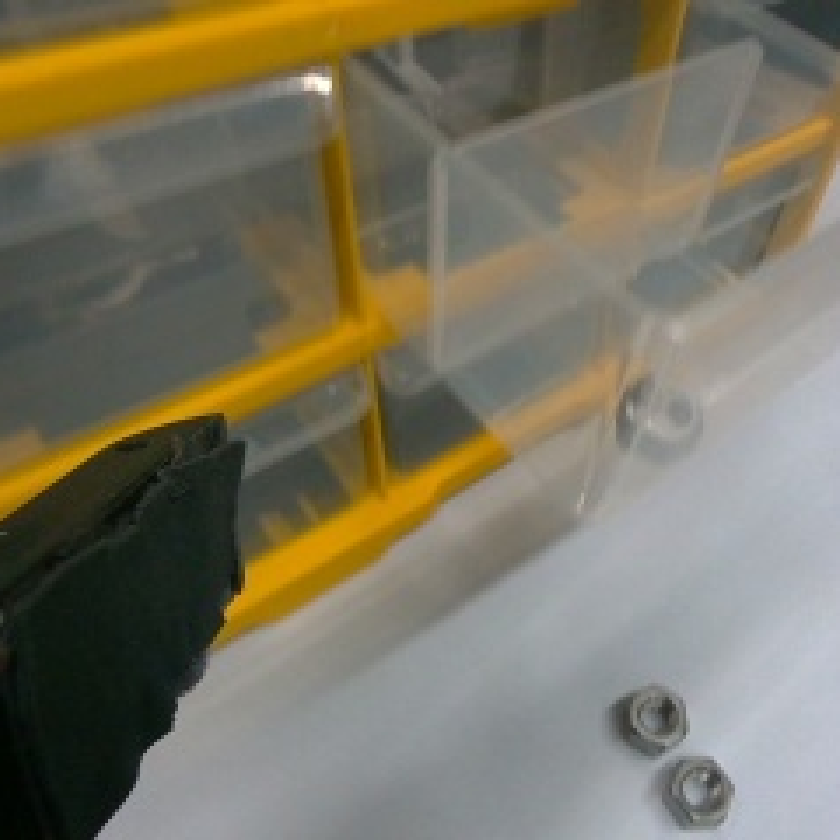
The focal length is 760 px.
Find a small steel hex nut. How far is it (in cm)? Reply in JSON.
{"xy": [698, 792], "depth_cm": 26.9}
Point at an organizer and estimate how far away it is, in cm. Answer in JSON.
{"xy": [470, 239], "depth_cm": 17.0}
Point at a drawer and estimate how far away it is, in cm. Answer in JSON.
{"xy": [54, 278], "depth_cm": 16.4}
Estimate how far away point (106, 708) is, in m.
0.065
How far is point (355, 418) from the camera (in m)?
0.248
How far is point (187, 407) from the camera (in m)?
0.209
